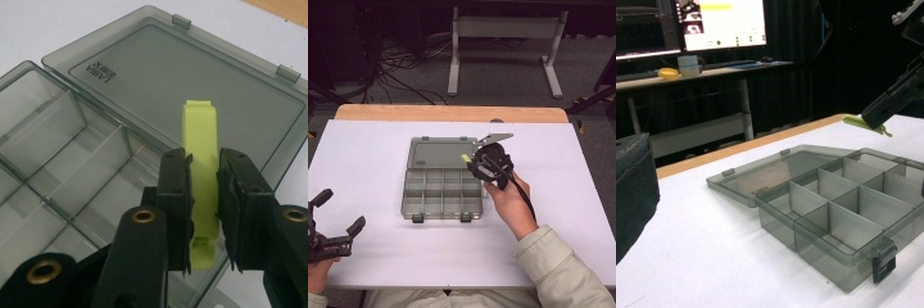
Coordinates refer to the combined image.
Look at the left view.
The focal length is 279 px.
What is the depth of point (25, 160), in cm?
19.2
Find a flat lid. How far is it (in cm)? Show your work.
Location: (163, 77)
Opposite edges: (80, 39), (301, 144)
Size in the image = sqrt((301 - 80)**2 + (144 - 39)**2) = 245 px
Actual size ~ 20.5 cm
Depth = focal length * actual size / size in the image = 279 * 20.5 / 245 = 23.3 cm
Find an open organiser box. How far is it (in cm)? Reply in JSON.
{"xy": [33, 167], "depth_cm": 20.2}
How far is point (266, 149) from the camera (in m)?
0.211
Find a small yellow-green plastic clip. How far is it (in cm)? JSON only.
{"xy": [202, 148], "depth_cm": 9.5}
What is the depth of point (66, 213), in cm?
17.5
